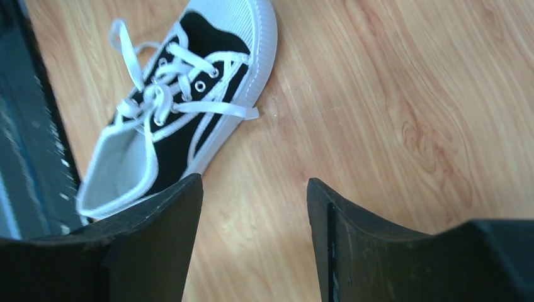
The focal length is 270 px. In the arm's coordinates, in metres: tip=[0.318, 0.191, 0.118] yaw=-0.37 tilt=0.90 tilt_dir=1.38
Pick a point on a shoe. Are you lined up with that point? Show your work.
Shoe: pixel (201, 81)
Going straight down, the gripper lands at: (285, 168)
Offset right in the image ≈ -0.061 m
Offset up in the image ≈ 0.074 m
Image right, in the arm's axes = (cos(yaw), sin(yaw)) = (cos(-0.37), sin(-0.37)) = (0.932, -0.362)
Image up, in the arm's axes = (-sin(yaw), cos(yaw)) = (0.362, 0.932)
Move = offset right × image right + offset up × image up = -0.061 × (0.932, -0.362) + 0.074 × (0.362, 0.932) = (-0.030, 0.091) m
Target = tip + move = (0.318, 0.191) + (-0.030, 0.091) = (0.288, 0.282) m
Distance to move = √((-0.030)² + 0.091²) = 0.096 m
Lined up (within 0.02 m)? 0.096 ≥ 0.02, so no
